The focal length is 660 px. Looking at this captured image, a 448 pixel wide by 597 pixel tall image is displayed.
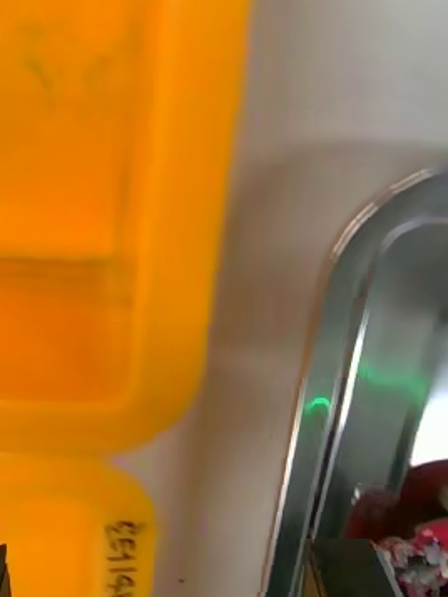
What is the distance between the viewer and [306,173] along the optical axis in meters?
0.202

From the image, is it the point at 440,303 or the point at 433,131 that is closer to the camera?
the point at 433,131

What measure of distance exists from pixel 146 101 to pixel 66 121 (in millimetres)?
24

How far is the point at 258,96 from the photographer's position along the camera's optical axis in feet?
0.620

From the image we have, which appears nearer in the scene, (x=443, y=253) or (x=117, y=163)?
(x=117, y=163)

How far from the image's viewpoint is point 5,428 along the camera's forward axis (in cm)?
15.3

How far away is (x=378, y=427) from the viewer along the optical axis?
253mm

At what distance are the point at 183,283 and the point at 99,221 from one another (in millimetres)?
71

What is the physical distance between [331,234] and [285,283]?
0.87 inches

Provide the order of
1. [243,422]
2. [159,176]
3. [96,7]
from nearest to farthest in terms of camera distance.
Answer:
[159,176] → [96,7] → [243,422]

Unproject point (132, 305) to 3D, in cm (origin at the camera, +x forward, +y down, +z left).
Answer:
(14.4, 0.1, 2.0)

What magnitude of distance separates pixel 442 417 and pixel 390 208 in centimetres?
11.0

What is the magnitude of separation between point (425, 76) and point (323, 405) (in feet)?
0.336

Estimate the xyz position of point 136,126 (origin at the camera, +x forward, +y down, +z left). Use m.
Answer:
(0.187, -0.050, 0.026)

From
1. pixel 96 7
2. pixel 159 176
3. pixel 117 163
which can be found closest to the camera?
pixel 159 176

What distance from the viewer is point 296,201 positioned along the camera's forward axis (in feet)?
0.678

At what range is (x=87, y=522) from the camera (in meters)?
0.171

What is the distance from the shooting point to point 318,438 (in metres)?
0.214

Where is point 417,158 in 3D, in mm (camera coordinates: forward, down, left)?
(204, -43, -59)

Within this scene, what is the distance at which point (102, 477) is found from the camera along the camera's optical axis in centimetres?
16.3

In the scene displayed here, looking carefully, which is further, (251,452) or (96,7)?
(251,452)

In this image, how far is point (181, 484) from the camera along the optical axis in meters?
0.259

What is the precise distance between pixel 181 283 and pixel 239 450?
13.1 cm
